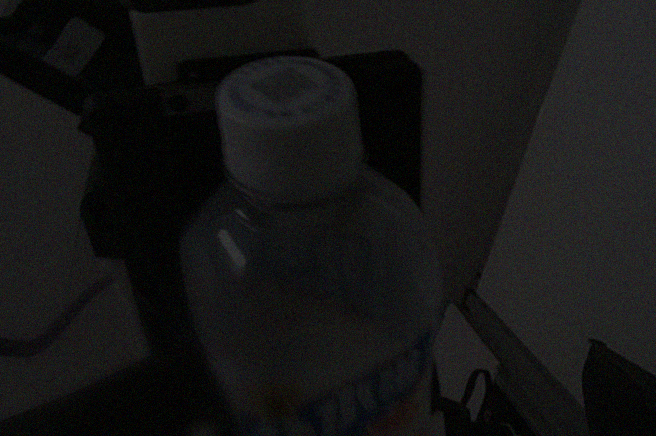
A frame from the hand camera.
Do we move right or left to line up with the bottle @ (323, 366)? Left
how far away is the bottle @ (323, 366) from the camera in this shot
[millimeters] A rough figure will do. 169 millimeters
